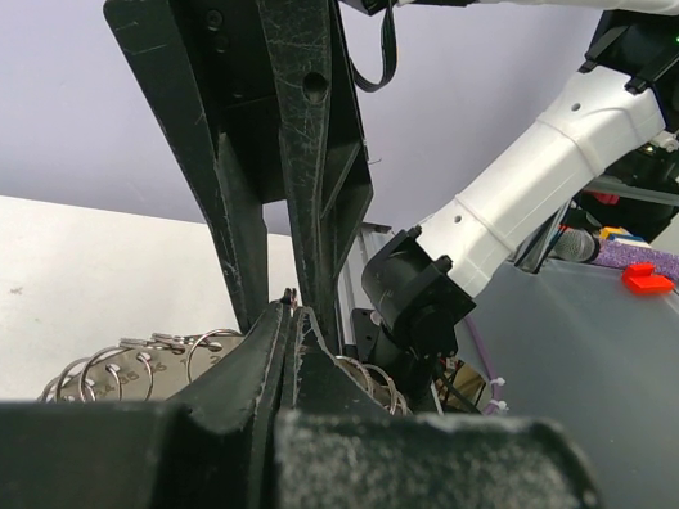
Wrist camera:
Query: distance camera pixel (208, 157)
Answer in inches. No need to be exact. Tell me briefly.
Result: Roughly 7 in from the viewpoint.
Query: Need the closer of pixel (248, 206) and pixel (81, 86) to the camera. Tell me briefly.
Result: Closer: pixel (248, 206)
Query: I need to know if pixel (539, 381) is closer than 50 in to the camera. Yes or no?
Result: yes
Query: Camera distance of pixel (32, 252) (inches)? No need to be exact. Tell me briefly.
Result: Around 21 in.
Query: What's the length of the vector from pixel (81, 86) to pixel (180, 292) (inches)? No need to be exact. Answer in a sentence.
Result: The distance is about 12 in.
